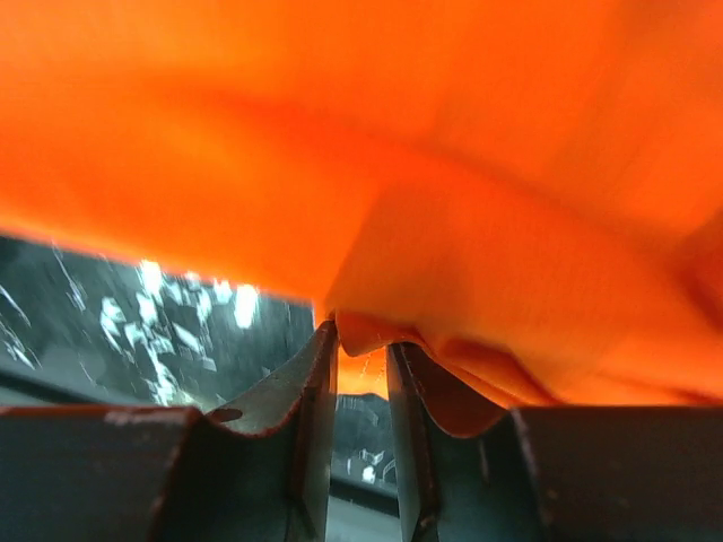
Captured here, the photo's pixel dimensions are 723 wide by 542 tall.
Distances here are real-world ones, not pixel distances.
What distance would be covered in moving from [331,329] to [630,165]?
9.2cm

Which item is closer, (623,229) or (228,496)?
(228,496)

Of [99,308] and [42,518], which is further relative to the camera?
[99,308]

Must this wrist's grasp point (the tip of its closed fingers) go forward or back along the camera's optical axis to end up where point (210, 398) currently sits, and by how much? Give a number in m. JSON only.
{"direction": "forward", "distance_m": 0.067}

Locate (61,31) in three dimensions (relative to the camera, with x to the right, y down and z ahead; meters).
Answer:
(-0.069, -0.056, 0.100)

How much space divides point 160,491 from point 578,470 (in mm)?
33

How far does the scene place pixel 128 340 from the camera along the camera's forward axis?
0.196 metres

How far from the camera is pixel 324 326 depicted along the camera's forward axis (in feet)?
0.465

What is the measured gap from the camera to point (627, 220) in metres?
0.106

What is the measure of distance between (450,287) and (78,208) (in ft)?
0.374

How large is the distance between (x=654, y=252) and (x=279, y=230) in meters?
0.099

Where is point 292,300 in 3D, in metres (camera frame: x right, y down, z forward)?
(-0.026, 0.009, 0.153)

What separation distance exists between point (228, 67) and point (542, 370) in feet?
0.398

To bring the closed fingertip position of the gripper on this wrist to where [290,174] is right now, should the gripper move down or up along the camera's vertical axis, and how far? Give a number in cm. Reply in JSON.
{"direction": "up", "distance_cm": 4.6}

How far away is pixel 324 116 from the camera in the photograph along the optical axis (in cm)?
10.4

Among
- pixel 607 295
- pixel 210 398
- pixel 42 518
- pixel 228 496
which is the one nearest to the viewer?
pixel 42 518

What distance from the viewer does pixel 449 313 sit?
132 millimetres

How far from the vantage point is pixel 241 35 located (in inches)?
3.68

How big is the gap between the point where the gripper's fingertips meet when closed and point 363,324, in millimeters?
9

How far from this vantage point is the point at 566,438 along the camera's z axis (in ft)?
0.108

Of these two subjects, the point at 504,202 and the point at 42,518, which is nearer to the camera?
the point at 42,518

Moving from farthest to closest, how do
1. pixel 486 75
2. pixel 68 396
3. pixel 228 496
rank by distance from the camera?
1. pixel 68 396
2. pixel 486 75
3. pixel 228 496

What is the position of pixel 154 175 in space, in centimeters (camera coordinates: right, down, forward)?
(-5.9, -2.8, 12.2)

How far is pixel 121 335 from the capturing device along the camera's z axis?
194 mm

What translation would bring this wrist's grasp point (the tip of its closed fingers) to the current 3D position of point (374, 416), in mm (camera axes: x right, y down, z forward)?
(5, 43, 46)

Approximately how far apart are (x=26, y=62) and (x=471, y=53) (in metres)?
0.105

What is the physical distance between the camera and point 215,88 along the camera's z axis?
10.3 cm
